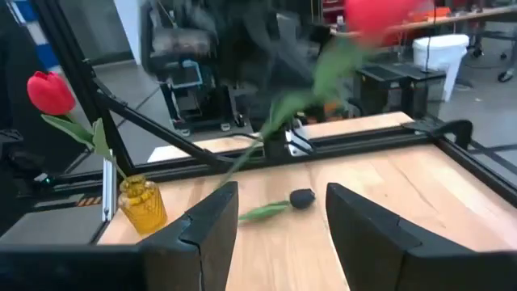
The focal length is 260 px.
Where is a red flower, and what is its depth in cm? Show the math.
Position in the image: (49, 92)
Endpoints: (37, 107), (63, 81)
Size in pixels = sqrt((63 - 37)^2 + (107 - 81)^2) = 37 px
Actual size ≈ 3.8 cm
Distance from the camera = focal length * actual size / size in pixels = 260 * 3.8 / 37 = 26.7 cm
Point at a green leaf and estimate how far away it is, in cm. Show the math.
Position in the image: (262, 212)
Endpoints: (242, 219), (289, 203)
Size in pixels = sqrt((289 - 242)^2 + (219 - 203)^2) = 50 px
Actual size ≈ 9.3 cm
Distance from the camera = focal length * actual size / size in pixels = 260 * 9.3 / 50 = 48.4 cm
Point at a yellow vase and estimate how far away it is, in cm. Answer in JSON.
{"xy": [140, 202], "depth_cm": 46.1}
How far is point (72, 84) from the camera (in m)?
0.502
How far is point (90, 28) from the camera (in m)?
4.573
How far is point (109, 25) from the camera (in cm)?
468.5
